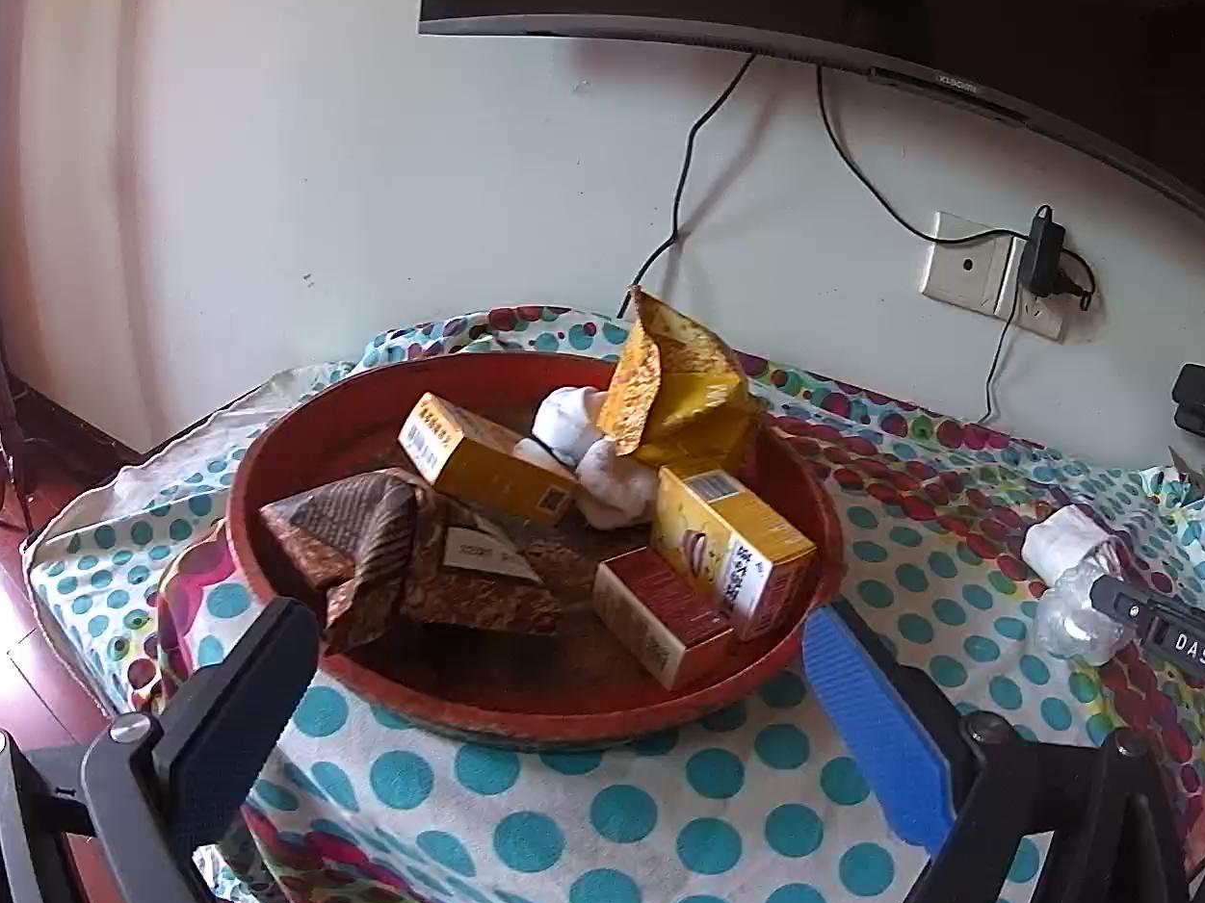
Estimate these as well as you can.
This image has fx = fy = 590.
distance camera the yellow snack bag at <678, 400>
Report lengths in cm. 31.2 centimeters.
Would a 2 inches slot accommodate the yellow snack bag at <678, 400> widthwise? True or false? False.
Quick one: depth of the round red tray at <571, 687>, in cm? 23.3 centimeters.
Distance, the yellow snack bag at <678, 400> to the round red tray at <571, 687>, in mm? 158 millimeters.
